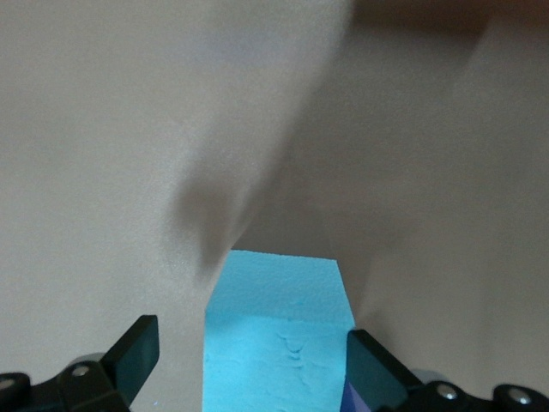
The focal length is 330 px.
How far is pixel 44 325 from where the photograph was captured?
0.200 metres

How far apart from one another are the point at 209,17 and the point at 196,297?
0.145 m

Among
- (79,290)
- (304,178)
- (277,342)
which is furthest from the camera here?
(79,290)

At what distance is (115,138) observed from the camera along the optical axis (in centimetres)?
16.8

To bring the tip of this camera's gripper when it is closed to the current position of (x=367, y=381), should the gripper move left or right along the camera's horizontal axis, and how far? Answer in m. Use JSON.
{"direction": "right", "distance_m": 0.044}

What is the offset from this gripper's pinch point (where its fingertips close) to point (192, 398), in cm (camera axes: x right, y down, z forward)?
(-4.4, 6.0, 4.8)

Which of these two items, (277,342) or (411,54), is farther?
(411,54)

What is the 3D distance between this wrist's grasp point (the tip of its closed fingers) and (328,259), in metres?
0.055

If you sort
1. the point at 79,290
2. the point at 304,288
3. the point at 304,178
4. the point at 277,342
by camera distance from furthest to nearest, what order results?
the point at 79,290 → the point at 304,178 → the point at 304,288 → the point at 277,342

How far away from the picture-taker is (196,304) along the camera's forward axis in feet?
0.634

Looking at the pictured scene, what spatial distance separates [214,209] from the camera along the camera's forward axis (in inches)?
6.95

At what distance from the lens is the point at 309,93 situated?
159 millimetres

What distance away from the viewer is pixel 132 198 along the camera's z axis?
17.6 centimetres

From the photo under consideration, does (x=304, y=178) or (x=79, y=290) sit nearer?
(x=304, y=178)

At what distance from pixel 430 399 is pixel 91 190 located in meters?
0.177

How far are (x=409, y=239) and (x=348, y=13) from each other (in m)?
0.115

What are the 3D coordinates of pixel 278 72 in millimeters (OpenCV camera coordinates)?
(1, -65, 157)

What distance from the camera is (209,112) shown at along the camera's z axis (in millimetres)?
163

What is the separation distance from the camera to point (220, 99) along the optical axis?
161mm

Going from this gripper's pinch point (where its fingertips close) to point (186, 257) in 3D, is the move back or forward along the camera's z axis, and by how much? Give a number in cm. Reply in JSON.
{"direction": "forward", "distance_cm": 2.1}

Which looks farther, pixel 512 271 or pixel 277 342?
pixel 512 271

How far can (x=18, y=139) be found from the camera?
0.169m

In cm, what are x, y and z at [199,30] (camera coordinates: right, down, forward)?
(-3.6, -8.3, 15.3)

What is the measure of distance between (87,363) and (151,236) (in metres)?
0.083

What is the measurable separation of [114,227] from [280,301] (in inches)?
4.13

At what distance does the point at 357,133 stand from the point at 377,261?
70 mm

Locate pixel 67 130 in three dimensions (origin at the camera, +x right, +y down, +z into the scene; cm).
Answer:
(-10.7, -4.0, 16.7)
